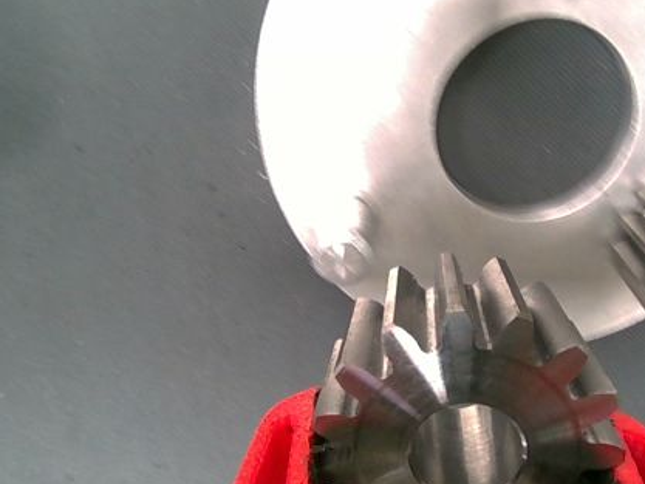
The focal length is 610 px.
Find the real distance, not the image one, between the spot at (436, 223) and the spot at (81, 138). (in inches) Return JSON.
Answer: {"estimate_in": 3.9}
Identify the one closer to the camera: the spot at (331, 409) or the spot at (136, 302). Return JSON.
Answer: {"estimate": "spot at (331, 409)"}
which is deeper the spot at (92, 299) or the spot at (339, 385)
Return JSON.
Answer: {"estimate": "spot at (92, 299)"}
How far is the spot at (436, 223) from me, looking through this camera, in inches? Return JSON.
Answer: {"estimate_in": 6.6}
